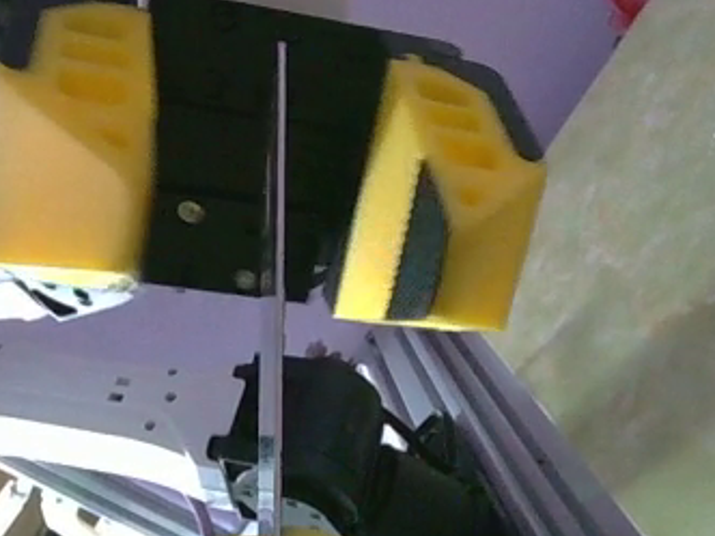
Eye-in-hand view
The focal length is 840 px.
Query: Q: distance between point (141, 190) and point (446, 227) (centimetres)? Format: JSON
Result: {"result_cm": 4.7}
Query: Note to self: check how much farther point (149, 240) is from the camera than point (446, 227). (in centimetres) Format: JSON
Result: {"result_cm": 6.0}
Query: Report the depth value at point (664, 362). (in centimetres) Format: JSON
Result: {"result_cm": 42.0}
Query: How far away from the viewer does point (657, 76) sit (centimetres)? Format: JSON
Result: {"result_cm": 56.8}
